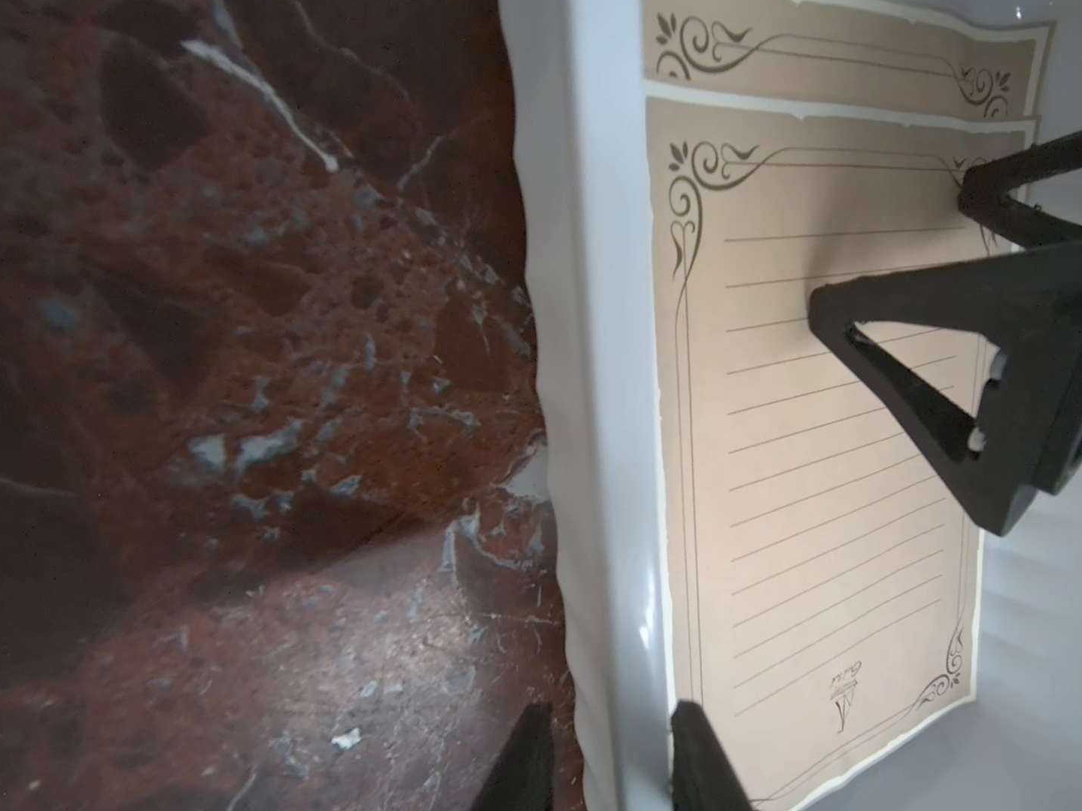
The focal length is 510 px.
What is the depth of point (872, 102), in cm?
16.2
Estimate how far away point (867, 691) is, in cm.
22.3
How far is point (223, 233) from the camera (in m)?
0.095
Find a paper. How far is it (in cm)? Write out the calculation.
Position in the image: (819, 530)
Endpoints: (797, 804), (840, 117)
Size in pixels = √((840 − 797)² + (804 − 117)²) = 688 px
Actual size ≈ 24.7 cm
Distance = focal length × actual size ÷ size in pixels = 510 × 24.7 ÷ 688 = 18.3 cm
